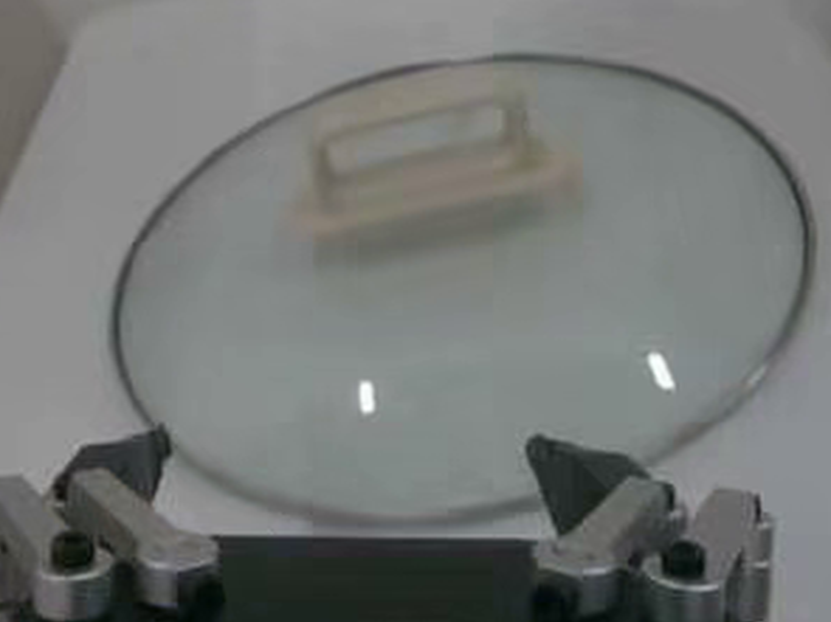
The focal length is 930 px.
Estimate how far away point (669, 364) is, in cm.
30.6
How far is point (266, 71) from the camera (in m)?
0.550
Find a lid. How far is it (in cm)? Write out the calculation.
Location: (485, 257)
Endpoints: (134, 393), (789, 175)
Apparent size = sqrt((789 - 134)**2 + (393 - 175)**2) = 690 px
Real size ~ 26.9 cm
Distance = focal length * real size / apparent size = 930 * 26.9 / 690 = 36.3 cm
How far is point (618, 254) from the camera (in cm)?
35.2
